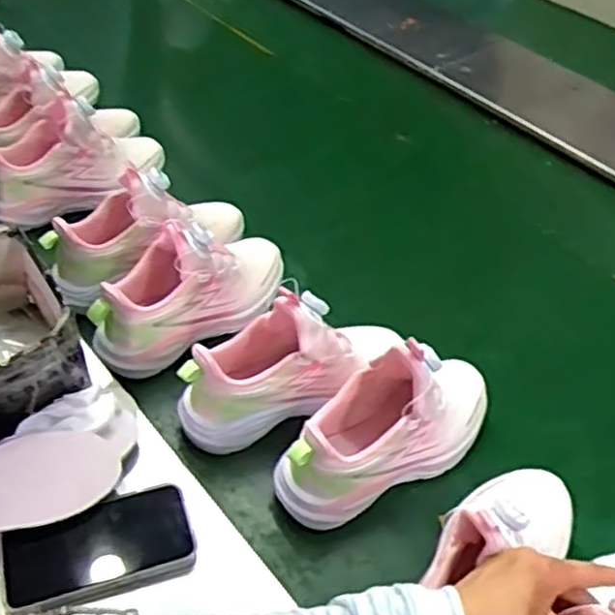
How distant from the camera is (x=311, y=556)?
0.65m

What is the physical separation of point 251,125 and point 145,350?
719 mm

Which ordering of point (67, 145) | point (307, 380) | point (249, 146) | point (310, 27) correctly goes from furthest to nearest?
point (310, 27), point (249, 146), point (67, 145), point (307, 380)

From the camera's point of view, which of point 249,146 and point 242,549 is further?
point 249,146

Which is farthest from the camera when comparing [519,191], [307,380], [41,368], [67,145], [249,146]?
[249,146]

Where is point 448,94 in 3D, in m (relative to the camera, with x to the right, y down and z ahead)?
(0.252, -0.380, 1.286)

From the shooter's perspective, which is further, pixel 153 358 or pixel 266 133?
pixel 266 133

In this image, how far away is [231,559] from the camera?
0.62 meters

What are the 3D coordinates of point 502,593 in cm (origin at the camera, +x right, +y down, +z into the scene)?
(13.0, 19.0, 49.3)

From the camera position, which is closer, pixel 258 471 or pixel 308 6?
pixel 258 471

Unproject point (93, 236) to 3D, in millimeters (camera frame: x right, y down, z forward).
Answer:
(-240, -79, 805)

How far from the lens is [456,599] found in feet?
1.62

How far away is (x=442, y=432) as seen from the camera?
2.292ft

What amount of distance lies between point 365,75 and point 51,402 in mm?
910

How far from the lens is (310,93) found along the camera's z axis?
133.7 centimetres

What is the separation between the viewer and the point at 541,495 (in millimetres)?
645

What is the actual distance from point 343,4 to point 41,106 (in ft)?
2.58

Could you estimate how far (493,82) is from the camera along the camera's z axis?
50.22 inches

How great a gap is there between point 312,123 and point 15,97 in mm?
527

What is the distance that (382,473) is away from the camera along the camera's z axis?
2.159ft

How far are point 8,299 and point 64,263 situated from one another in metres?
0.08

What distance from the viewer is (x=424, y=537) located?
667 millimetres

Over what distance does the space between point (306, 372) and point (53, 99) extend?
1.588ft
